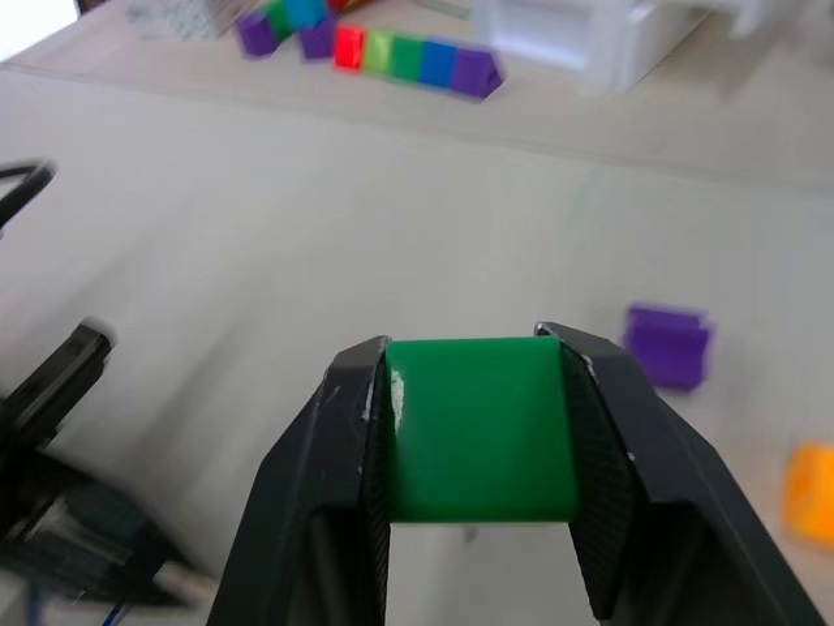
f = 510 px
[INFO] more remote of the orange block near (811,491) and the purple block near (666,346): the purple block
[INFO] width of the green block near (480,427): 27 mm
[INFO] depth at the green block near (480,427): 78 mm
